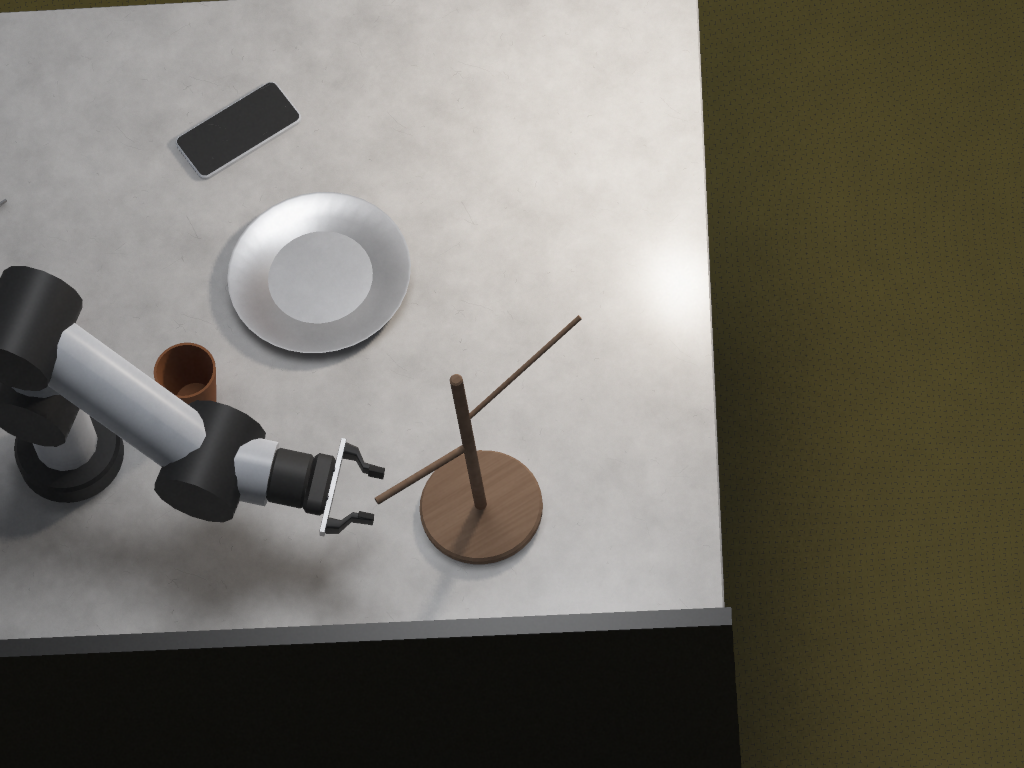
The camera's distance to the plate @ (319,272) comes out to 4.46 meters.
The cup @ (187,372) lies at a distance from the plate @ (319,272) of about 0.21 meters.
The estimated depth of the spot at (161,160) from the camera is 4.56 meters.
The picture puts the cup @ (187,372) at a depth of 4.39 meters.
